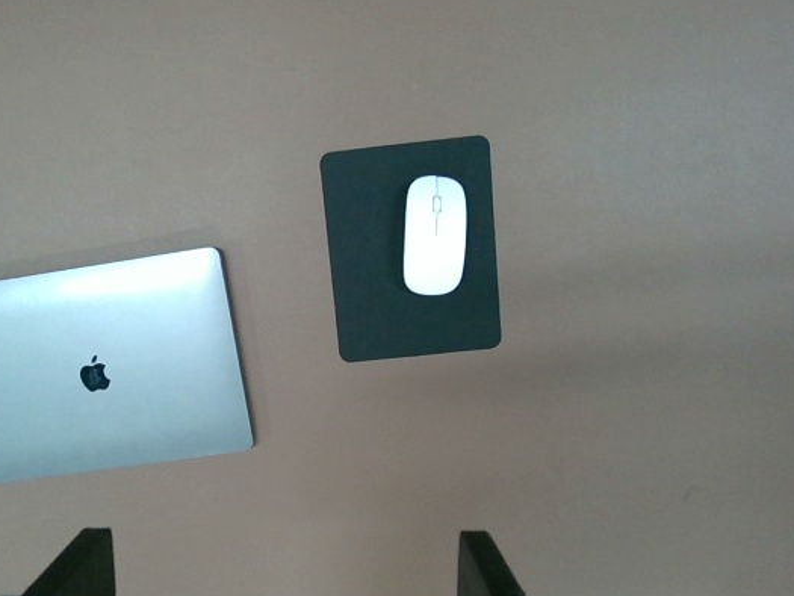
TCP aim correction toward the white mouse:
right by 4.5 inches / up by 3.8 inches
end effector advance needed to reach the white mouse:
16.0 inches
